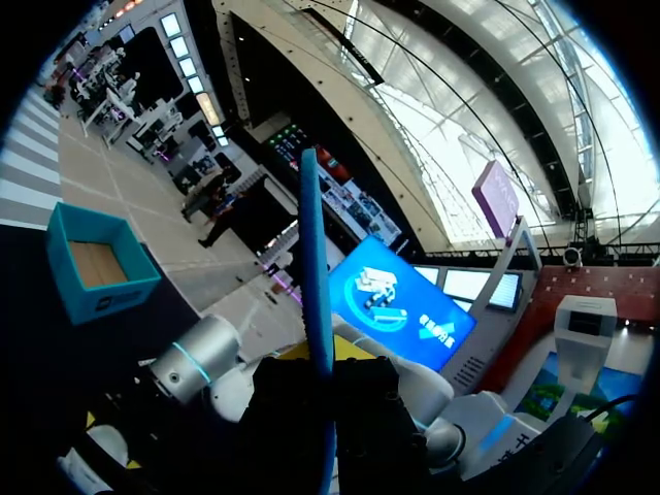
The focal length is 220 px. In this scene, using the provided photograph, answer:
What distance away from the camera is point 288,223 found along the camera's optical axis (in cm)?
775.3

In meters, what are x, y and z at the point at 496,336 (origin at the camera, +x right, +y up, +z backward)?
(2.069, -1.031, -1.938)

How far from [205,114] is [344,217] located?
641.4cm

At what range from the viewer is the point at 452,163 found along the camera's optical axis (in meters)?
5.11

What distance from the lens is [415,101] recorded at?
4704 millimetres

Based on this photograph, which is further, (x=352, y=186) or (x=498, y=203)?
(x=352, y=186)

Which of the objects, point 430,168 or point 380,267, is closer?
point 380,267

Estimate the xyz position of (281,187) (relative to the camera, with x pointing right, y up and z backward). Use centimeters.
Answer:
(-170.8, 238.6, -757.6)

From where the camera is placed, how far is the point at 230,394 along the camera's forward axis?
286 millimetres

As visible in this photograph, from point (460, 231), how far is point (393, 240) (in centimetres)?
261.6

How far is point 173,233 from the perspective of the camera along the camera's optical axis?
10.797 ft

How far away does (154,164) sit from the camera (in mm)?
4459

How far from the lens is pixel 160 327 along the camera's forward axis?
572 mm

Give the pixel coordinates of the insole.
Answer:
(316,268)

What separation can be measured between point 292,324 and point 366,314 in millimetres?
4294

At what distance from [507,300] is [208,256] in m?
5.32

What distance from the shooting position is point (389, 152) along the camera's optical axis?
6630 mm

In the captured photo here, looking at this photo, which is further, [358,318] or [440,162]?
[440,162]
